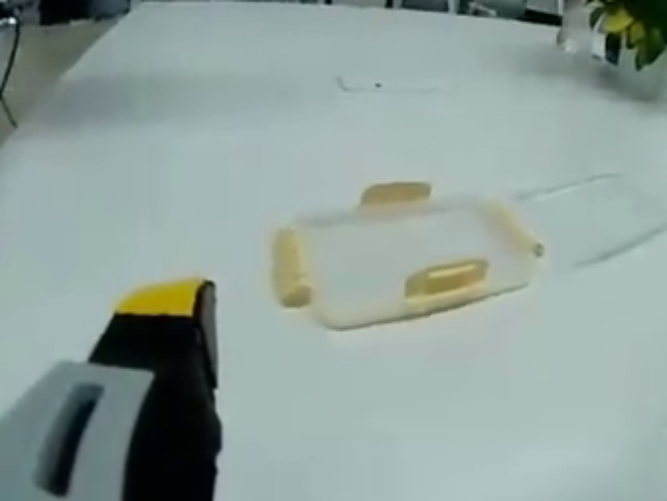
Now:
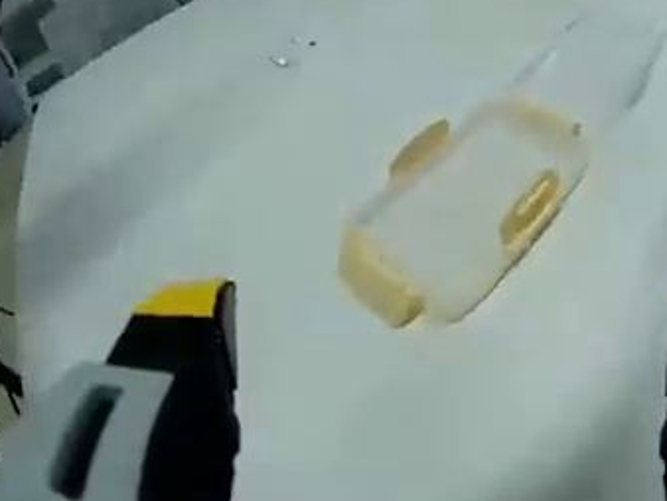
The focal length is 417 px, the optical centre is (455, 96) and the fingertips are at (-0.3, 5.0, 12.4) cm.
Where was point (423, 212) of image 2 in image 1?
[365, 240]
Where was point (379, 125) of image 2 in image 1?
[379, 166]
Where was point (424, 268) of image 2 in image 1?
[333, 278]
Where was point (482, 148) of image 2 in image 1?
[449, 223]
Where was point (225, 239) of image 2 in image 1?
[200, 179]
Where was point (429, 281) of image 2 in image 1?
[330, 288]
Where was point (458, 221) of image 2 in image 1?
[387, 263]
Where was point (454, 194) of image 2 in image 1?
[400, 243]
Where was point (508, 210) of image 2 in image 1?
[422, 268]
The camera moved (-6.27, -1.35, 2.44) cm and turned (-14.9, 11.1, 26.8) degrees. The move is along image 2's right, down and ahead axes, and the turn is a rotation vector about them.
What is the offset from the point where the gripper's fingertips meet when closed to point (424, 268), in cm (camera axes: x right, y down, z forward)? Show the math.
Same point in image 1: (333, 278)
Lens distortion: large, but it mostly cancels out here
With the camera's turn undone = (333, 278) rotated by (14.9, -11.1, -26.8) degrees = (328, 220)
Shift in x = 328 − 424 = -96 px
Pixels from centre = 328 − 455 = -127 px
Depth = (focal length × move right − pixels from centre × move ahead) / shift = (417 × (-6.27) − (-127) × 2.44) / (-96) = (-2614.59 − (-309.88)) / (-96) = -2304.71 / (-96) = 24.0 cm
Right of the camera ≈ -1.9 cm
Down from the camera ≈ 10.5 cm
Offset = (right, down, depth) − fingertips = (-1.9, 10.5, 24.0) − (-0.3, 5.0, 12.4) = (-1.6, 5.5, 11.6) cm
Between the fingers? no
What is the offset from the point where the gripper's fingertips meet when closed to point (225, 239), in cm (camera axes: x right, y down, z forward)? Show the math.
Same point in image 1: (200, 179)
Lens distortion: too large to triangulate
Depth by eye ≈ 27.9 cm
Right of the camera ≈ -18.1 cm
Down from the camera ≈ 11.3 cm
Offset = (right, down, depth) − fingertips = (-18.1, 11.3, 27.9) − (-0.3, 5.0, 12.4) = (-17.8, 6.3, 15.5) cm
Between the fingers? no
